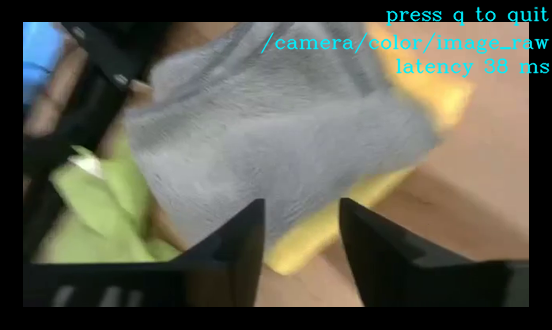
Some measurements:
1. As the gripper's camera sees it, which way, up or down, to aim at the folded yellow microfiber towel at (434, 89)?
up
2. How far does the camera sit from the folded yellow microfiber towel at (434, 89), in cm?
14.4cm
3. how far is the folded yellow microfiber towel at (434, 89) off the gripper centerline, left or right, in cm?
right 7.6cm
